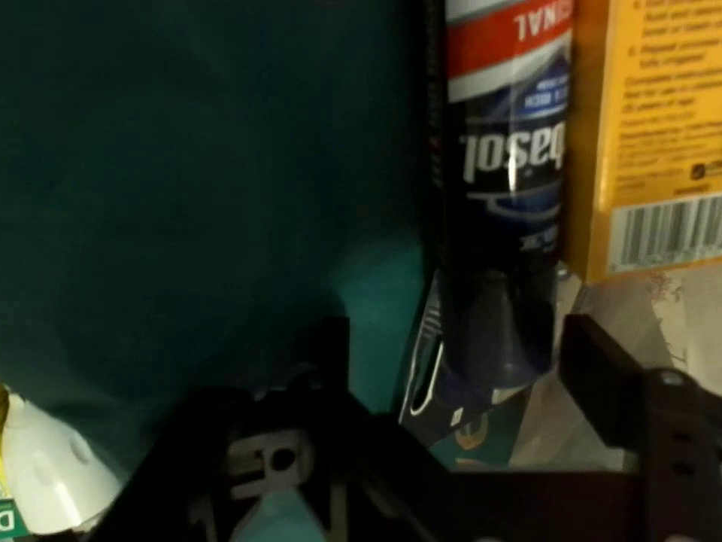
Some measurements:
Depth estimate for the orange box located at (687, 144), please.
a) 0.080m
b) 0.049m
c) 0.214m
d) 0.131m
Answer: d
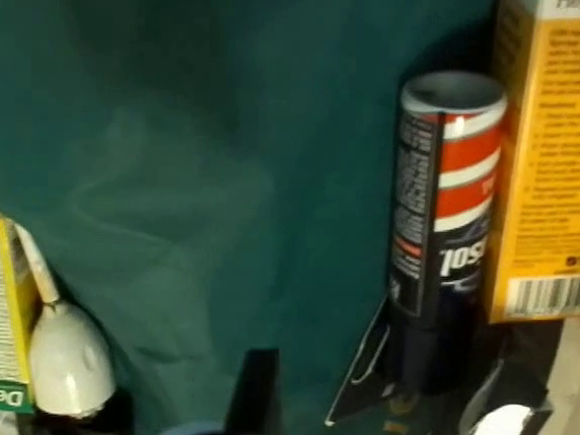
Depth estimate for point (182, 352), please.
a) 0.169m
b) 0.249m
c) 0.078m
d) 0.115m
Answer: b
